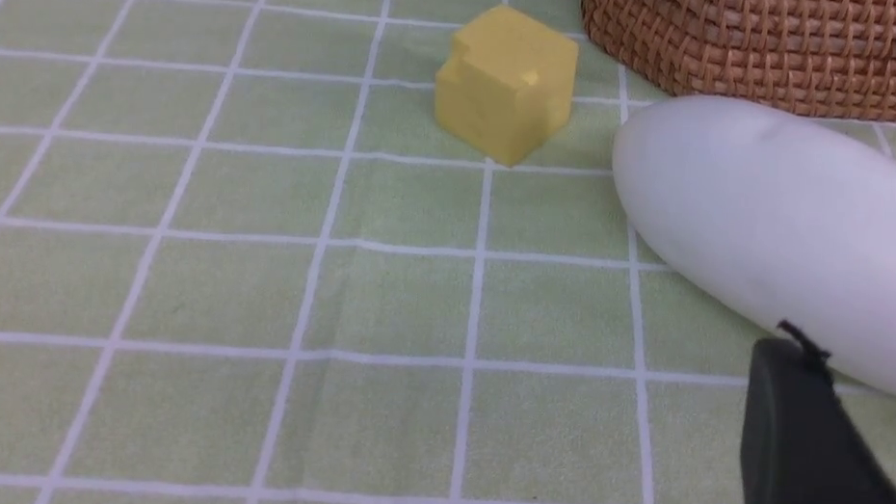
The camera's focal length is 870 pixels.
What depth would a depth sensor at the camera report for the yellow cube?
about 10.6 in
Give me the width of the yellow cube, please.
about 1.8 in
